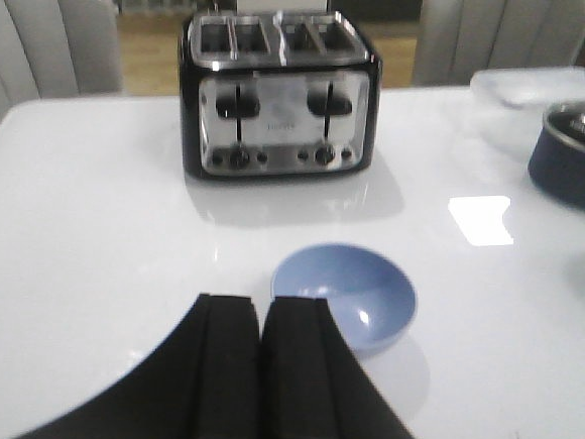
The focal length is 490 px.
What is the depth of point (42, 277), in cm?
54.5
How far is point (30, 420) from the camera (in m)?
0.41
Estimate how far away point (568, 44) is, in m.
1.45
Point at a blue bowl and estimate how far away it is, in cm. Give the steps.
Position in the image: (345, 297)
Endpoints: (293, 252), (405, 328)
Size in pixels = sqrt((405 - 293)^2 + (328 - 252)^2) = 135 px
Physical size ≈ 12.9 cm
Depth = focal length * physical size / size in pixels = 490 * 12.9 / 135 = 46.8 cm
